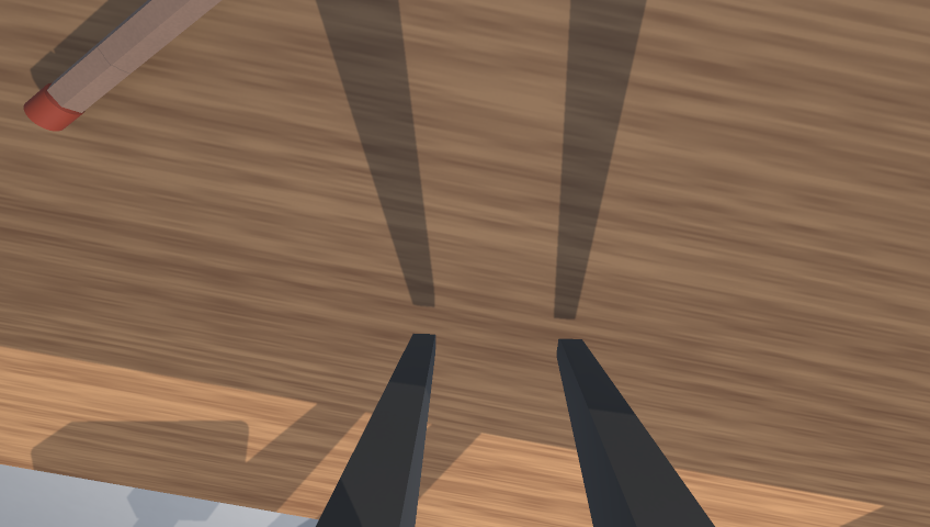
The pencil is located 5 in from the end effector's fingertips.
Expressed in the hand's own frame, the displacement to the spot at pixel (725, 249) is 3 in to the right, 1 in up and 0 in forward.
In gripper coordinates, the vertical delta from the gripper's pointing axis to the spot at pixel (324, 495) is 4 in down.
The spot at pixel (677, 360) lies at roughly 6 in from the camera.
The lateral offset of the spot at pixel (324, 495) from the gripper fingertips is 3 in to the left.
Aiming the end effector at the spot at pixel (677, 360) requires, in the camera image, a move down.
